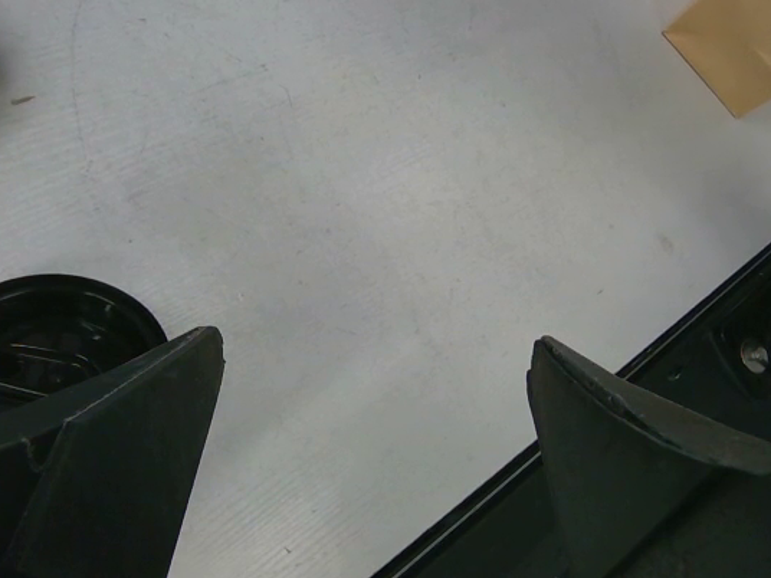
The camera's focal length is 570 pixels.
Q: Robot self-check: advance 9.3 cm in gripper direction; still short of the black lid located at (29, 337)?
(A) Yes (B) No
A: (B)
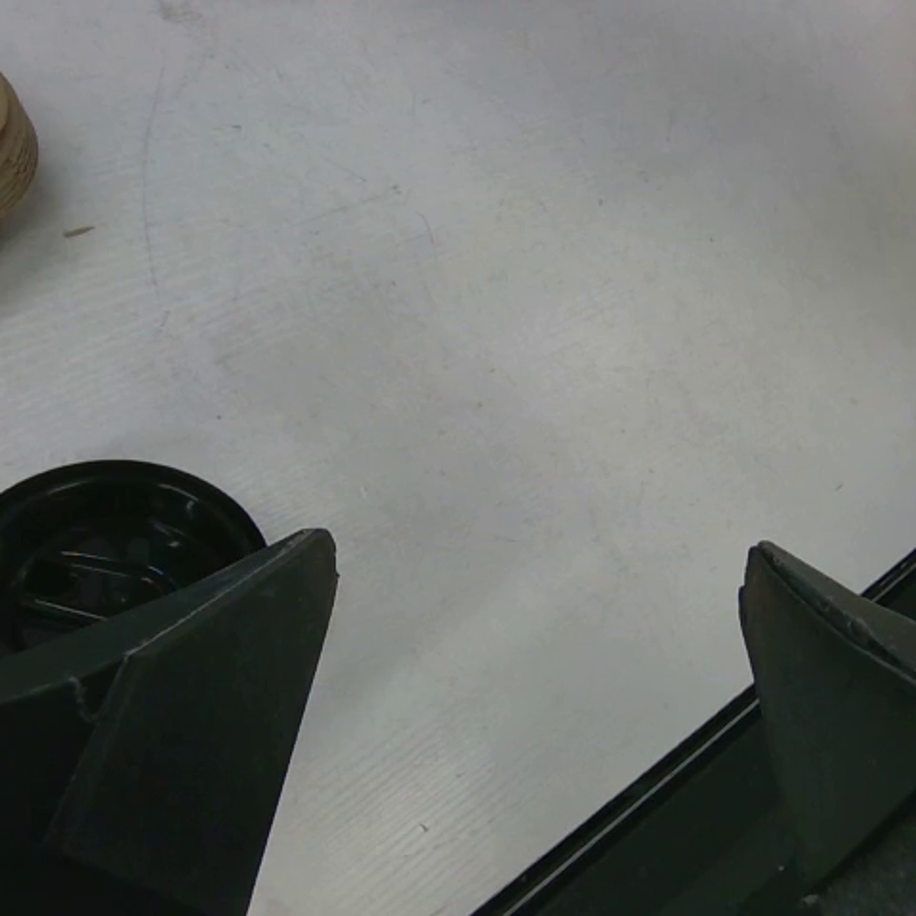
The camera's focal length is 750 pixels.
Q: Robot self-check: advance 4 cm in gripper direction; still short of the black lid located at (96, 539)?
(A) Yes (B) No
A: (A)
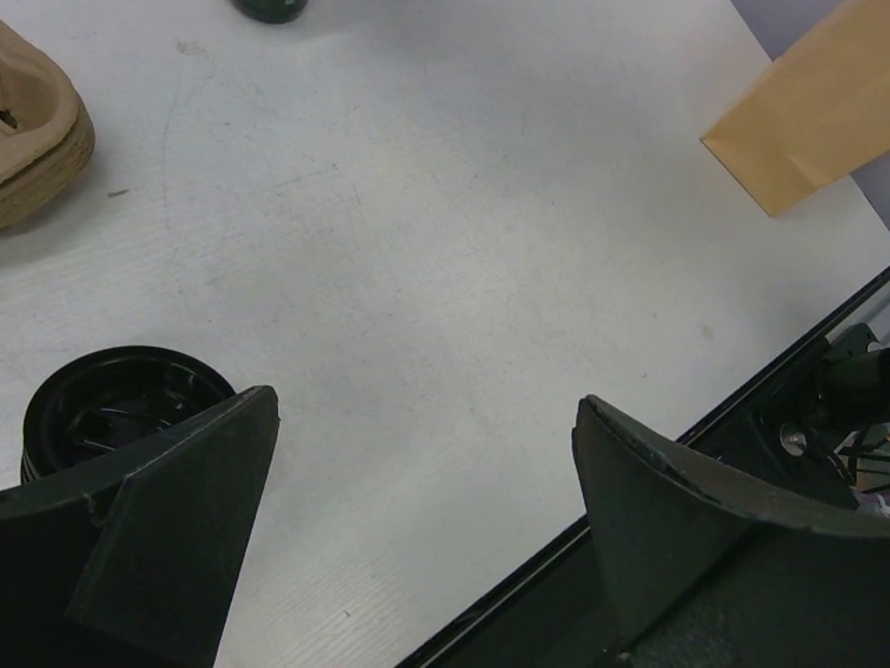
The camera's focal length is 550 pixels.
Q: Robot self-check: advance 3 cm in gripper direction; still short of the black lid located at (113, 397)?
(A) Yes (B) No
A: (A)
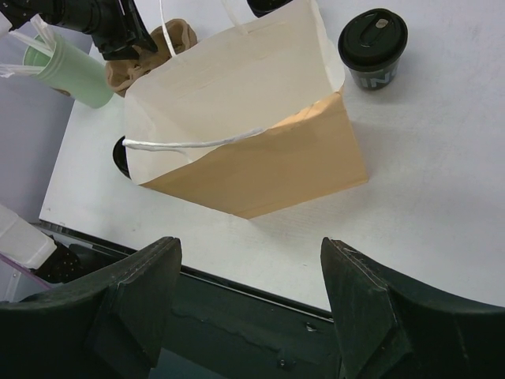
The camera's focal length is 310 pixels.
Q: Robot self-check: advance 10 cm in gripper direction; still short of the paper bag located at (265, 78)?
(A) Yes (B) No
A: (A)
